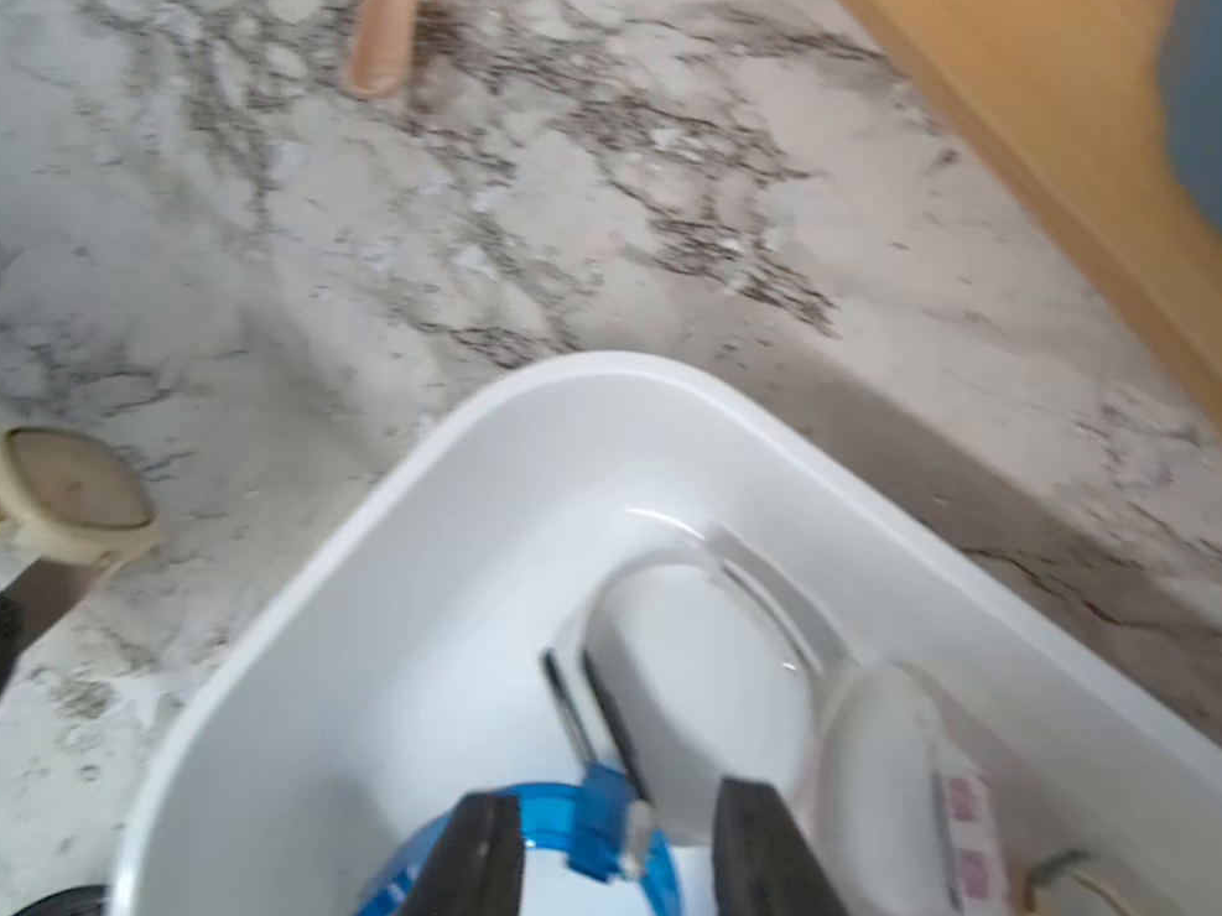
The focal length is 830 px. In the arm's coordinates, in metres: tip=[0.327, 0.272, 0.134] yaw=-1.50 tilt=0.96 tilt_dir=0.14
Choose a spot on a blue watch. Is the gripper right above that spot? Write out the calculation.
Blue watch: pixel (663, 914)
Going straight down, the gripper lands at: (633, 842)
Error right in the image ≈ 0.005 m
Error up in the image ≈ -0.011 m
Image right, in the arm's axes = (cos(yaw), sin(yaw)) = (cos(-1.50), sin(-1.50)) = (0.071, -0.997)
Image up, in the arm's axes = (-sin(yaw), cos(yaw)) = (0.997, 0.071)
Move = error right * image right + error up * image up = 0.005 * (0.071, -0.997) + (-0.011) * (0.997, 0.071) = (-0.011, -0.006) m
Goal = tip + move = (0.327, 0.272) + (-0.011, -0.006) = (0.316, 0.266) m
Distance to move = sqrt((-0.011)^2 + (-0.006)^2) = 0.013 m
Lined up (within 0.02 m)? 0.013 < 0.02, so yes
